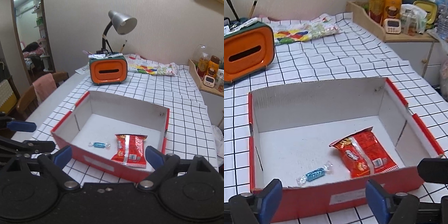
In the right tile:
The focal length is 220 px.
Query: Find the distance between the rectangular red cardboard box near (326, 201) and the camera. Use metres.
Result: It's about 0.291 metres away.
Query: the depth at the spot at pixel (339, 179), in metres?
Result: The depth is 0.385 metres.
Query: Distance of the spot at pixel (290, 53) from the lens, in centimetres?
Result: It's about 73.5 centimetres away.
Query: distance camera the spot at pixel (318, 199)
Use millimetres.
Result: Looks like 280 millimetres.
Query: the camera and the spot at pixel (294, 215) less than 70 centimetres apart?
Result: Yes
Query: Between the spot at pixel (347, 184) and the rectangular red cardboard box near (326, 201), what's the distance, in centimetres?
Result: Around 4.8 centimetres.
